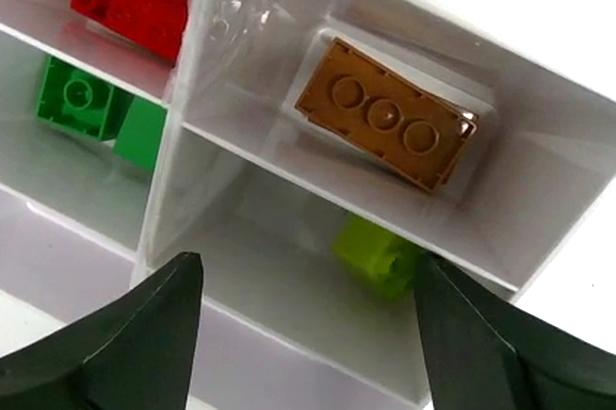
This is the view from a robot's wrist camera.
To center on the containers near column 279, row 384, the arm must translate left.
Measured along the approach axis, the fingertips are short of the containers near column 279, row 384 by 0.9 cm.
